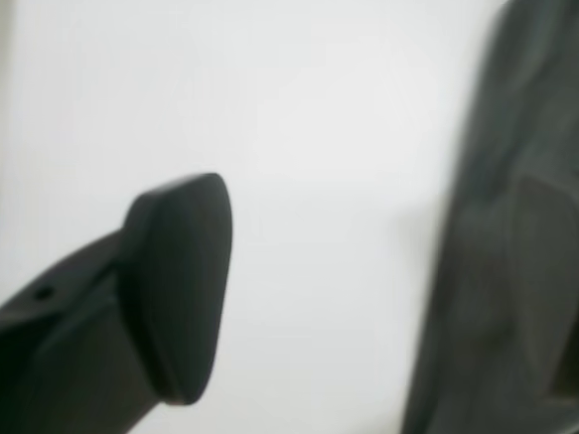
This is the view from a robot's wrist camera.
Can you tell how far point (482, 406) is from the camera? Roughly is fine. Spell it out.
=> Nine inches.
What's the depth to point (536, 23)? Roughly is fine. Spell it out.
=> Ten inches.
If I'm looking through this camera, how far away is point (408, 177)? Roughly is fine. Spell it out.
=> Ten inches.
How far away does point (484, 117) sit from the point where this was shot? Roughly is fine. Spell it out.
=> Ten inches.
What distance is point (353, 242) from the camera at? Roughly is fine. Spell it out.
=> Eleven inches.
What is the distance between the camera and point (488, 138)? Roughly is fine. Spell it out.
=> Ten inches.
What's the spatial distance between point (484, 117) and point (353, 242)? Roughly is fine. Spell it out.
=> Four inches.
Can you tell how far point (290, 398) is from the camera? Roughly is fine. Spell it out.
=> Eleven inches.
